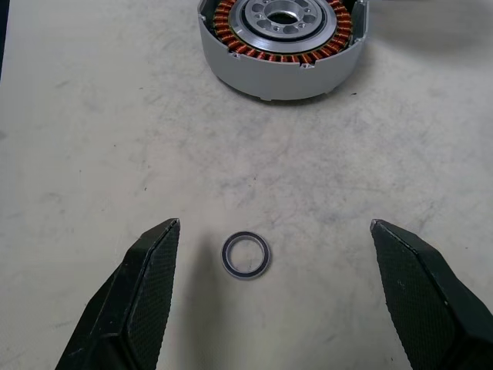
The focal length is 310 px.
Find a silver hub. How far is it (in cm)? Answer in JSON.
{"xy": [274, 26], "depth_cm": 15.3}
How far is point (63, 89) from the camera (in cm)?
16.1
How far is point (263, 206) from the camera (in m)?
0.131
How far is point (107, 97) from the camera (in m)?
0.159
